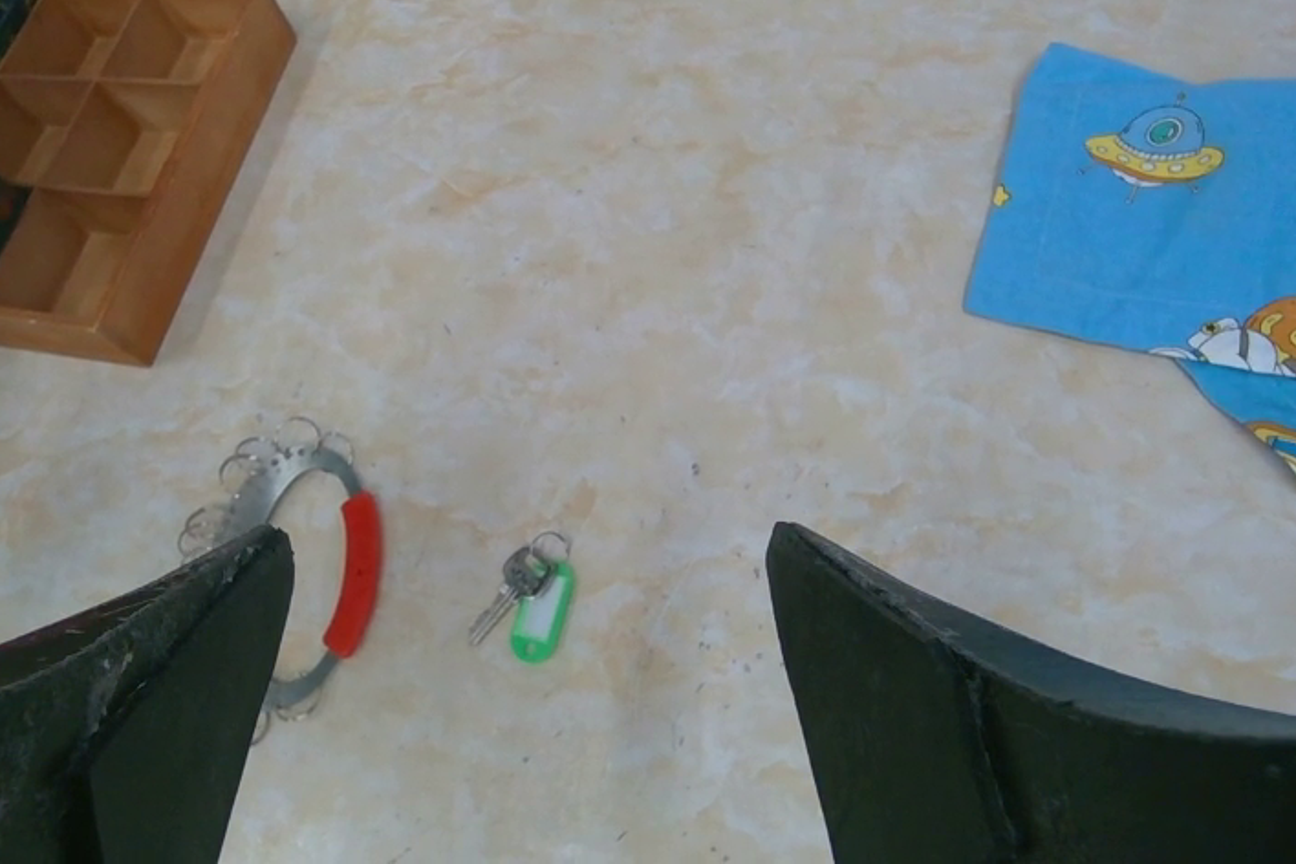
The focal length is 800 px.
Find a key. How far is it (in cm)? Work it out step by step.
Position in the image: (526, 575)
Endpoints: (469, 641), (536, 561)
Size in the image = √((536 - 469)² + (641 - 561)²) = 104 px
Real size ≈ 4.9 cm
Distance from the camera = focal length × real size / size in the image = 800 × 4.9 / 104 = 37.7 cm
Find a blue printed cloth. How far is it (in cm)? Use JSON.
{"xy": [1152, 251], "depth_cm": 37.2}
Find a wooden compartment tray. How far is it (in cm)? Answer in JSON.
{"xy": [116, 108], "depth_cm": 51.8}
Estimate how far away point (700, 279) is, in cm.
42.2
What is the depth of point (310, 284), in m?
0.470
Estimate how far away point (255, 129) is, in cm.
52.4
